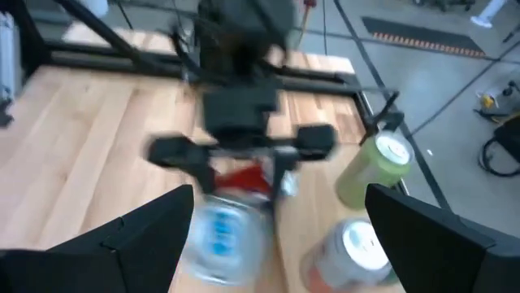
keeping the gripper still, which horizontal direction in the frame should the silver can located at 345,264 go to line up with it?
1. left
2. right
1. left

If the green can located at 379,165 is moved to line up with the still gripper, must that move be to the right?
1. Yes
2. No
2. No

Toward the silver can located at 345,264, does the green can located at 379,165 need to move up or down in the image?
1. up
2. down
2. down

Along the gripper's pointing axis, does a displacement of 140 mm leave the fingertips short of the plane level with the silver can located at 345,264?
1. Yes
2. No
2. No

